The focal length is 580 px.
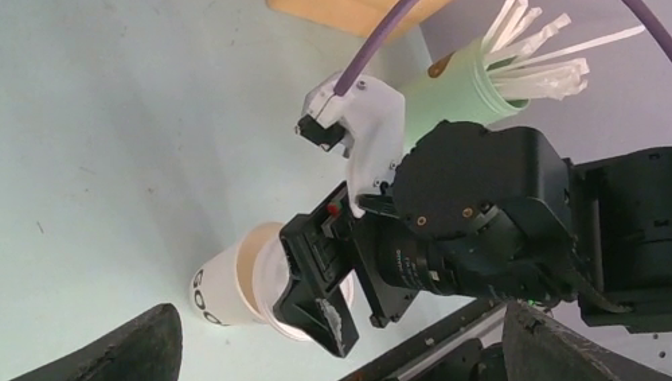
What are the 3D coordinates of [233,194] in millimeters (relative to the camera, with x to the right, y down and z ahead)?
(-107, 5, 610)

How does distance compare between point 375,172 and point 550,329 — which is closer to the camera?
point 550,329

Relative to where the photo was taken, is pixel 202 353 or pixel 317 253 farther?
pixel 202 353

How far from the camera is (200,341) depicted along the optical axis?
53.6cm

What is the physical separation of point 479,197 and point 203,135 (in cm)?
42.0

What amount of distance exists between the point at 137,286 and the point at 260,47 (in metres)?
0.32

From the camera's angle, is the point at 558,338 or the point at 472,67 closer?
the point at 558,338

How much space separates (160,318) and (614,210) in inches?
8.97

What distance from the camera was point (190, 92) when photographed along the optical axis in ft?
2.02

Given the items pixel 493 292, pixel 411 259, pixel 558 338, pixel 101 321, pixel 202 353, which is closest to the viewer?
pixel 558 338

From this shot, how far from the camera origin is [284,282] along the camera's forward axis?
0.41 m

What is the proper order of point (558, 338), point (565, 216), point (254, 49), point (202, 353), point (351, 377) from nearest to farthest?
point (558, 338), point (565, 216), point (202, 353), point (351, 377), point (254, 49)

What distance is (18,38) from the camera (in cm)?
51.7

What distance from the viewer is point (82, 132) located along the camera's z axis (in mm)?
527

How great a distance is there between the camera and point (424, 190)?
26.2 centimetres

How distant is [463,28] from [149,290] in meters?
0.67

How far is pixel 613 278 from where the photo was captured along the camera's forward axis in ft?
0.88

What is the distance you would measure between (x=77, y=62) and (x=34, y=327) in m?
0.24

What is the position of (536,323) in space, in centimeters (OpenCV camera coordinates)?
(4.3, 2.9, 12.1)

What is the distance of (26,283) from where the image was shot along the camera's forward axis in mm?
458

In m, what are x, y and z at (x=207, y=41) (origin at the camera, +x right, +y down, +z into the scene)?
(-0.140, -0.162, 0.652)

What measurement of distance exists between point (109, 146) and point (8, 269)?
0.14 meters

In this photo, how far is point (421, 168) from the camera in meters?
0.27
